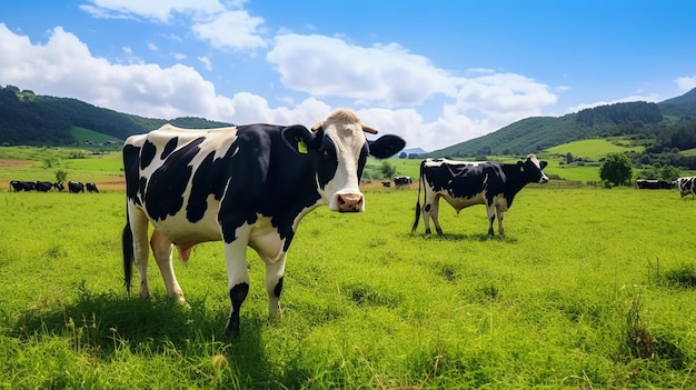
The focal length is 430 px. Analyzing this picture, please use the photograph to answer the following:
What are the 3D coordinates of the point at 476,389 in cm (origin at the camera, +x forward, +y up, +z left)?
(304, -136, -90)

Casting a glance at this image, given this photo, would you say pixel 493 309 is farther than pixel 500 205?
No

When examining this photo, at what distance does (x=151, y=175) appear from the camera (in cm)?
518

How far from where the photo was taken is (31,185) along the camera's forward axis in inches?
1524

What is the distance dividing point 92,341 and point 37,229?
38.5 ft

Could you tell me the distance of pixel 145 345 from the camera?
3.92m

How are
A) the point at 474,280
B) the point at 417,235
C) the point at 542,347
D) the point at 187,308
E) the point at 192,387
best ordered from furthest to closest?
the point at 417,235 > the point at 474,280 > the point at 187,308 > the point at 542,347 > the point at 192,387

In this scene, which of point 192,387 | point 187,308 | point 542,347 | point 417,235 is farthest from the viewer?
point 417,235

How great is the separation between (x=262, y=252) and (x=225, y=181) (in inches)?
32.3

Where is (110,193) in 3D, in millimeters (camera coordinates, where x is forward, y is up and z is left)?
(35688, 91, 19506)

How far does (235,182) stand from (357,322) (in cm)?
200

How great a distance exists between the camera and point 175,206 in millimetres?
4789

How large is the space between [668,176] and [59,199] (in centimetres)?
9217

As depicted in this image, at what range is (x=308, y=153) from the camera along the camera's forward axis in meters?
4.29

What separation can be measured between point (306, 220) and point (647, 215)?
15.5 metres

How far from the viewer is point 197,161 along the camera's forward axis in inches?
186

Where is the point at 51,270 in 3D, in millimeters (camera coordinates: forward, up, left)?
(7633, -1329, 5207)

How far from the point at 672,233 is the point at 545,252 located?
6.81 metres

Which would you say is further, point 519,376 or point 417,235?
point 417,235

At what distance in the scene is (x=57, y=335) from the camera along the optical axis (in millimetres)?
3979

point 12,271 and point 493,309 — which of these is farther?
point 12,271

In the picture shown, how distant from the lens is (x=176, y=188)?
4777 mm

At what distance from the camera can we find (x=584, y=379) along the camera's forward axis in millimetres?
3242
